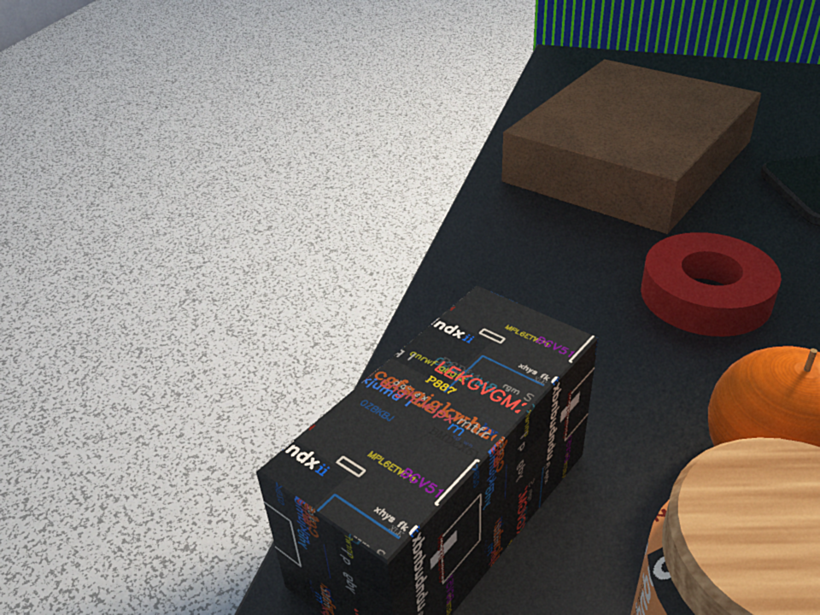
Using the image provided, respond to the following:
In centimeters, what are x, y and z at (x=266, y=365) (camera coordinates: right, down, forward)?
(-25.5, 10.3, 141.5)

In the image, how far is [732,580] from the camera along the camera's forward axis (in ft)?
0.608

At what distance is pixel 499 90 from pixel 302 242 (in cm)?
88.8

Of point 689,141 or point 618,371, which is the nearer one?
point 618,371

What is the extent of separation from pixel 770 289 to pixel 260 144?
181.9cm

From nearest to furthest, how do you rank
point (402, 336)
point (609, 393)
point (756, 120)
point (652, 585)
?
point (652, 585) → point (609, 393) → point (402, 336) → point (756, 120)

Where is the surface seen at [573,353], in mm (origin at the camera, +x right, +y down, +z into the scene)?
(63, 18, 308)

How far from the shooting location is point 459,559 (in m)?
0.286

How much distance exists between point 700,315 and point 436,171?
156.0 centimetres

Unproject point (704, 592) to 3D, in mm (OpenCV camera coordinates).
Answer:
(69, 67, 186)

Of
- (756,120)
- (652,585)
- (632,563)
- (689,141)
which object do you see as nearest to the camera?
(652,585)

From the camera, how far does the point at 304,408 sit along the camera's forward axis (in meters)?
1.326

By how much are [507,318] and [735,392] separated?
0.316 ft

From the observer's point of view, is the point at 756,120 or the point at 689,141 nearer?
the point at 689,141

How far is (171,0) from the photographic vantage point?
3.079m

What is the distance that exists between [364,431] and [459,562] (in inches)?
2.34

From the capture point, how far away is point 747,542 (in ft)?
0.633

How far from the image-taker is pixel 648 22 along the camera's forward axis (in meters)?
0.749

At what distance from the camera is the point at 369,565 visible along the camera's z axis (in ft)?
0.816

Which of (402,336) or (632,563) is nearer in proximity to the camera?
(632,563)

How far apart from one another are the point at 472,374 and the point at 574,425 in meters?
0.060

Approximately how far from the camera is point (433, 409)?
0.944ft

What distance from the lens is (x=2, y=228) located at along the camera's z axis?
5.968 feet
